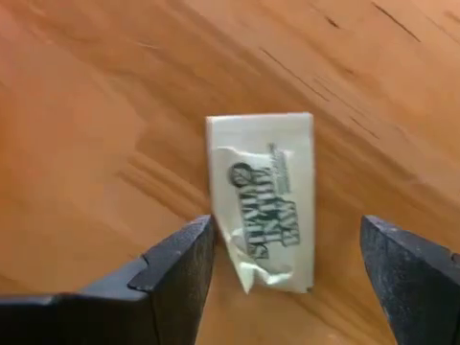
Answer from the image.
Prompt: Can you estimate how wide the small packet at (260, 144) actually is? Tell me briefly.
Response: Around 3.5 centimetres across.

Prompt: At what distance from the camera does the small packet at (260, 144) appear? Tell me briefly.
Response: Roughly 10.6 centimetres from the viewpoint.

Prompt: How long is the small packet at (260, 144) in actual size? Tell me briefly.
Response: I'd put the small packet at (260, 144) at 6.1 centimetres.

